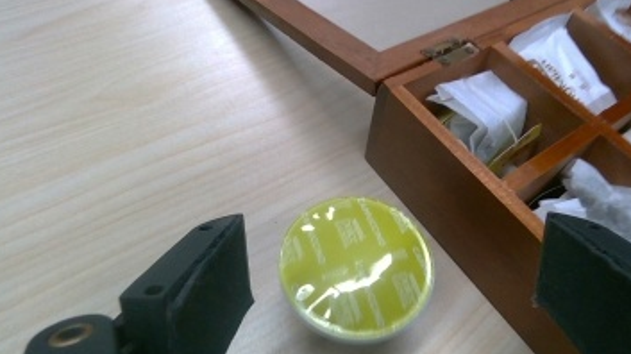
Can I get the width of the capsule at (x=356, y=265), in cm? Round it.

5 cm.

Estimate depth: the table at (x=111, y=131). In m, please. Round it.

0.19 m.

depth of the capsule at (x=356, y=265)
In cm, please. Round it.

13 cm.

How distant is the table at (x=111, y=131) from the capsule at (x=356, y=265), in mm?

148 mm.

